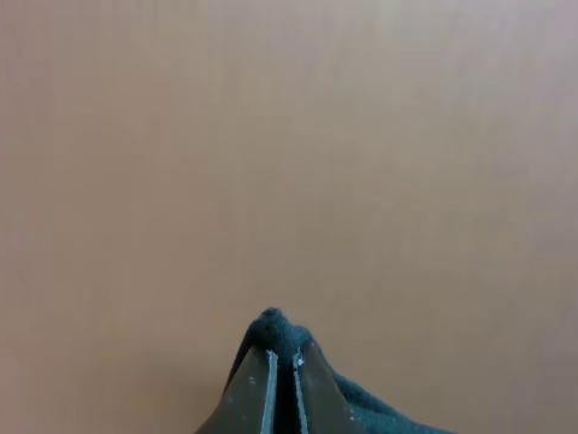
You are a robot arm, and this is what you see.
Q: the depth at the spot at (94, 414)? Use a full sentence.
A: From where the picture was taken, the spot at (94, 414) is about 332 millimetres away.
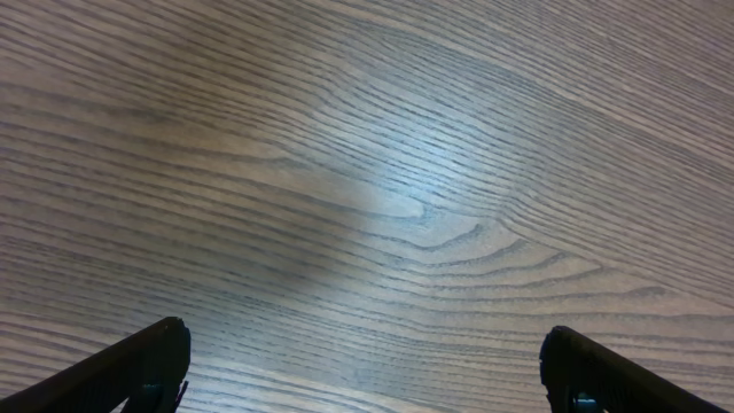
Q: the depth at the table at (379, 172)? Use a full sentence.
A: From where the picture was taken, the table at (379, 172) is about 211 millimetres away.
